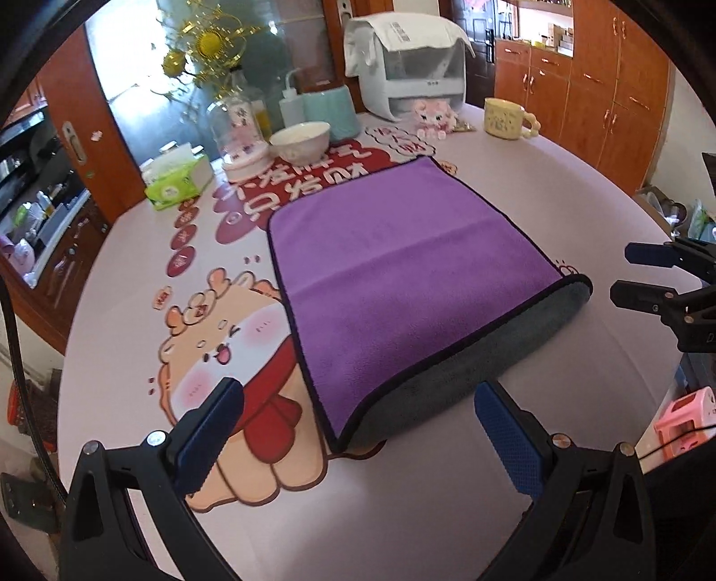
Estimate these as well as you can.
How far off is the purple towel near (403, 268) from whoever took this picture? Roughly 27.6 centimeters
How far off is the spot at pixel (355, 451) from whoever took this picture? Roughly 18.5 centimeters
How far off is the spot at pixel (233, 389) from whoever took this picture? Roughly 9.9 centimeters
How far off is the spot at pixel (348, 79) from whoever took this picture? Roughly 56.2 centimeters
